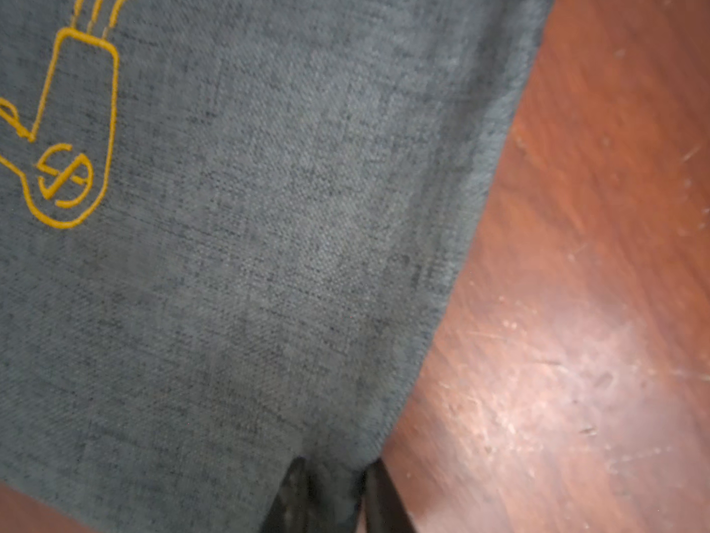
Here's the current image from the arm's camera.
Depth of the spot at (x=316, y=532) from the viewer (centimeters)? A rough figure will do. Reply in plain English. Answer: Estimated at 10 centimetres.
What depth would a depth sensor at the camera report for the spot at (x=162, y=189) (centimeters)? A rough figure will do. Reply in plain English. Answer: I'd estimate 9 centimetres.
Give the 3D distance separating the spot at (x=570, y=171) and the spot at (x=707, y=170). (in centimeters) A rough figure will do. Reply in plain English. Answer: Around 3 centimetres, point to point.
How far is the spot at (x=162, y=189) away from the spot at (x=316, y=532) (centimeters)? A rough figure will do. Reply in plain English. Answer: Around 10 centimetres, point to point.
What is the depth value of the spot at (x=619, y=521) (centimeters)? A rough figure will do. Reply in plain English. Answer: I'd say 10 centimetres.
Estimate the camera's range to the spot at (x=707, y=170). (in centimeters) A rough figure will do. Reply in plain English. Answer: Its depth is about 9 centimetres.
From the spot at (x=580, y=34), how far is the spot at (x=619, y=521) (centimeters)? A rough figure will do. Reply in plain English. Answer: It's about 13 centimetres.
